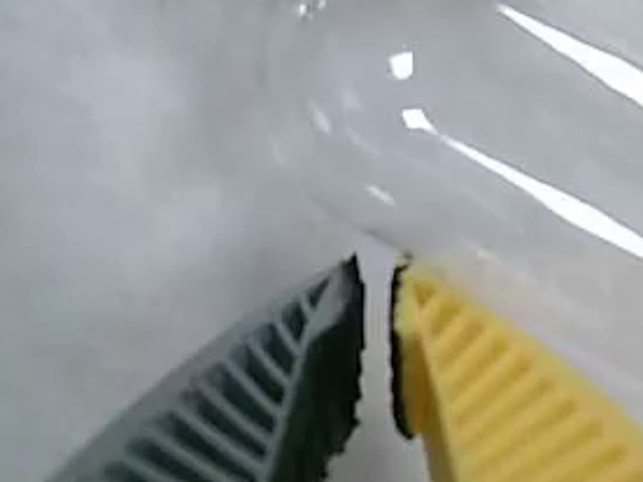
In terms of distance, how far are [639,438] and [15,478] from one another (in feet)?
0.320

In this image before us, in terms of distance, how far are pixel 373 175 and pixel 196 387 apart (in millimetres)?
47

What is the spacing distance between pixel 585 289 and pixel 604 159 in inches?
0.67

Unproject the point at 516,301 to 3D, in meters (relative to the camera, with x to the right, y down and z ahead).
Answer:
(0.025, 0.008, 0.137)

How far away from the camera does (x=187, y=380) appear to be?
10.8cm

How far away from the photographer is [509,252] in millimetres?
138

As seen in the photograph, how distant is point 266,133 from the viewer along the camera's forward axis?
0.149m

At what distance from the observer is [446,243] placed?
14.1cm

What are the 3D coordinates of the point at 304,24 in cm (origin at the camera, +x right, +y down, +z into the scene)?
(-0.3, -3.0, 14.6)

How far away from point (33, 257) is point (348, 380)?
0.061m

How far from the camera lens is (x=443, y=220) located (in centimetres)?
14.1

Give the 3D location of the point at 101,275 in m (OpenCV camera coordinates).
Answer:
(-0.031, 0.005, 0.157)

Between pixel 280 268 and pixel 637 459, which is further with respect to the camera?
pixel 280 268

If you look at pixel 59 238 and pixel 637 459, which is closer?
pixel 637 459

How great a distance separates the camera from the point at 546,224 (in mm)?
136

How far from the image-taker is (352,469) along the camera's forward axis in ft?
0.474

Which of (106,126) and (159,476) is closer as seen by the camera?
(159,476)

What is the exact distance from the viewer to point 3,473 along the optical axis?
162 mm

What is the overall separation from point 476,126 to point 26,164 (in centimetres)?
6.8

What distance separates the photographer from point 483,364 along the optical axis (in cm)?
11.1
